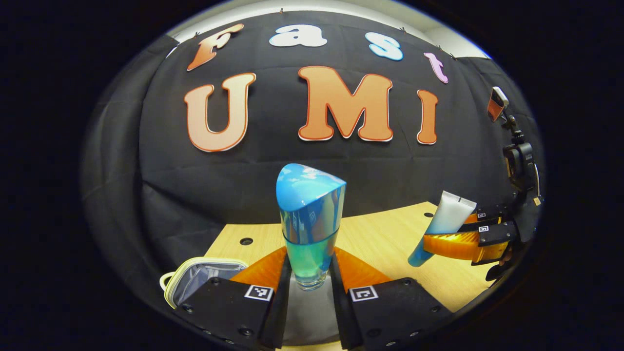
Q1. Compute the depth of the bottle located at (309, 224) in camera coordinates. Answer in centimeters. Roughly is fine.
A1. 8 centimeters or so.

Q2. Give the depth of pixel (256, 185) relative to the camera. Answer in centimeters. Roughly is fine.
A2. About 60 centimeters from the camera.

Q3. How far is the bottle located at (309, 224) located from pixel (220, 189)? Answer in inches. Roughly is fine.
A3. ~25 inches

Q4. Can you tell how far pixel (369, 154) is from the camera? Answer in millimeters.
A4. That's 605 millimeters.

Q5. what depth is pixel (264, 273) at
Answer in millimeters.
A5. It's about 88 millimeters away.

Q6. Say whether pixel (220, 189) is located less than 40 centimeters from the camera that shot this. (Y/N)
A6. N.

